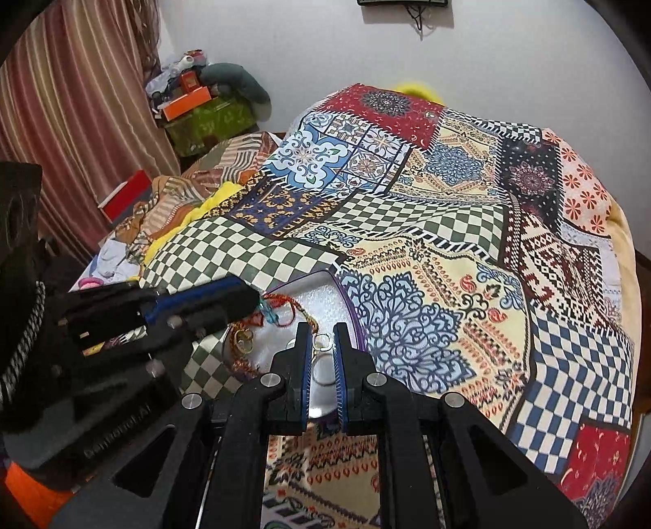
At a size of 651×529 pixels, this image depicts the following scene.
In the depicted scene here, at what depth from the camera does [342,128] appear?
41.5cm

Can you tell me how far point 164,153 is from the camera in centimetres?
135.1

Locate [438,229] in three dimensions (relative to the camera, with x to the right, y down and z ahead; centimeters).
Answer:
(11.4, -3.5, 23.4)

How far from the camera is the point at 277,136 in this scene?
817 millimetres

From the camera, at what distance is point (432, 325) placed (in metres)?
0.172

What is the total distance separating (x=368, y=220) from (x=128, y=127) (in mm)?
1792

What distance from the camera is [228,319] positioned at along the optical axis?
11.2 centimetres

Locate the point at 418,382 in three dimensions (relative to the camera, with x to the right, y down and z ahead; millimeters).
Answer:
(61, 76, 144)

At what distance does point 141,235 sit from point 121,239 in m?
0.098

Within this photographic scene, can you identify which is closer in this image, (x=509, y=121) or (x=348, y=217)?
(x=348, y=217)

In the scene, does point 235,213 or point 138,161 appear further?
point 138,161

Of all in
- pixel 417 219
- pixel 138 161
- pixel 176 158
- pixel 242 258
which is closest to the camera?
pixel 242 258

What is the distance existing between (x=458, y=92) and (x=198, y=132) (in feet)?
4.557

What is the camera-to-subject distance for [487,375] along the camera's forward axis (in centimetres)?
12.5

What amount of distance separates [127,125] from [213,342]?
1.795 meters

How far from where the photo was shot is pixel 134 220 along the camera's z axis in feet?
2.218

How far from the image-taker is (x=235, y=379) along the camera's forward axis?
0.179 metres

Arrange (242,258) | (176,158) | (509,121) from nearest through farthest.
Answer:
1. (242,258)
2. (509,121)
3. (176,158)

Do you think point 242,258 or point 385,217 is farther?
point 385,217

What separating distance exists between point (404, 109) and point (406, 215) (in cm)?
33.5

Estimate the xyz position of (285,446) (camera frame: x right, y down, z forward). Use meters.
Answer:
(-0.025, 0.121, 0.134)

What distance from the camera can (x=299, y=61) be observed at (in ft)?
3.458

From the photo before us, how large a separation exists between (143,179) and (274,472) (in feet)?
4.070
